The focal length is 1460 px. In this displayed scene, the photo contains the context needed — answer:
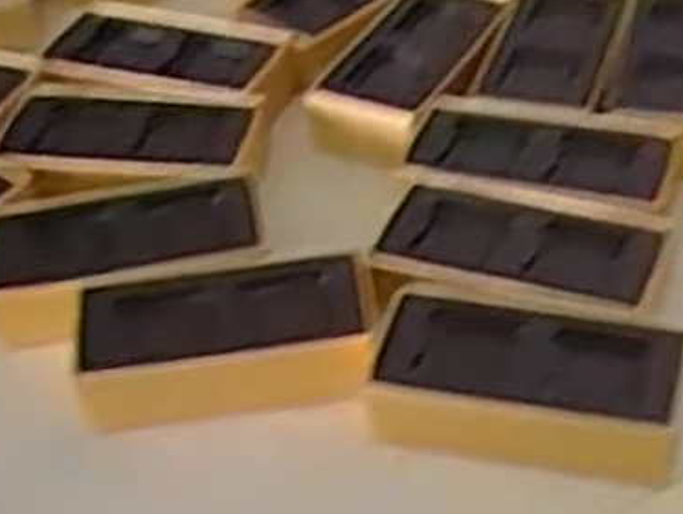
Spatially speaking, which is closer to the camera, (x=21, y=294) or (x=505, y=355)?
(x=505, y=355)

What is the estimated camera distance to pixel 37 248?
0.64 metres

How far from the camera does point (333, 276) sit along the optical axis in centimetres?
59.0

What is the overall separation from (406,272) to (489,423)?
0.08 meters

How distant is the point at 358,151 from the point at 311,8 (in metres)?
0.11

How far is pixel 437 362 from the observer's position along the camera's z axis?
542 millimetres

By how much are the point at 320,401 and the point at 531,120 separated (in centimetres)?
17.7

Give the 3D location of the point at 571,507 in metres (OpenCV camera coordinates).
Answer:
(0.083, 0.090, 0.516)

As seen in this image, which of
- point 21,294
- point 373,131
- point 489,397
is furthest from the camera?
point 373,131

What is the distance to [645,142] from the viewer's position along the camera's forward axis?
63.7 centimetres

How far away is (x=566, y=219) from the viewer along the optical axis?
61.1cm

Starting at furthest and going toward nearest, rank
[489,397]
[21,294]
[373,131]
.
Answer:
[373,131] → [21,294] → [489,397]

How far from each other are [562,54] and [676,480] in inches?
10.31

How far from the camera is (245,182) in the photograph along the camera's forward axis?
25.63 inches

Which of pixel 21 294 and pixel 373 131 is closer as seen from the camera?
pixel 21 294

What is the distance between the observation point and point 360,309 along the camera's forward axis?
57.4 centimetres

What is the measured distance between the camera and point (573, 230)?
1.983 ft

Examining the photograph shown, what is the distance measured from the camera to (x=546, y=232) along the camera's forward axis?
1.987 feet

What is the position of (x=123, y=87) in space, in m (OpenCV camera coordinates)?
(-0.106, -0.083, 0.729)

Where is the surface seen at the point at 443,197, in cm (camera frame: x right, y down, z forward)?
(4.4, -2.5, 62.6)

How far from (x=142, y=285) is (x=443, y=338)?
0.13 meters

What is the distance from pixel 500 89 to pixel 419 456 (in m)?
0.22
